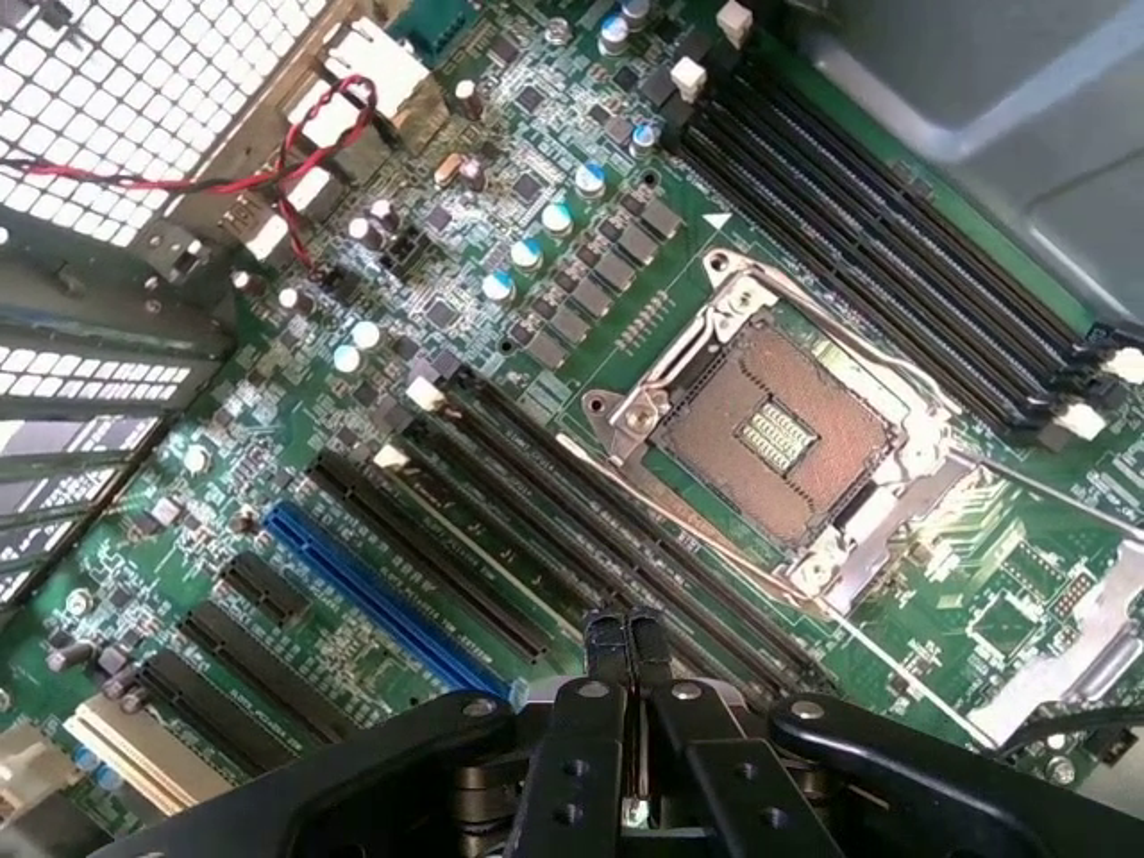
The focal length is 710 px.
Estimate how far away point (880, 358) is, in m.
0.21
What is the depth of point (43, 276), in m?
0.15
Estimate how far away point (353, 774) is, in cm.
8.5
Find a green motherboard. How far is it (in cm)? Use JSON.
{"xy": [984, 581], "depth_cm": 21.3}
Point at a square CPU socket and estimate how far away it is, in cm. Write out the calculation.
Pixel: (769, 429)
Edges: (702, 375), (850, 496)
Size in the image = √((850 - 702)² + (496 - 375)²) = 191 px
Actual size ≈ 5.8 cm
Distance = focal length · actual size / size in the image = 710 · 5.8 / 191 = 21.6 cm
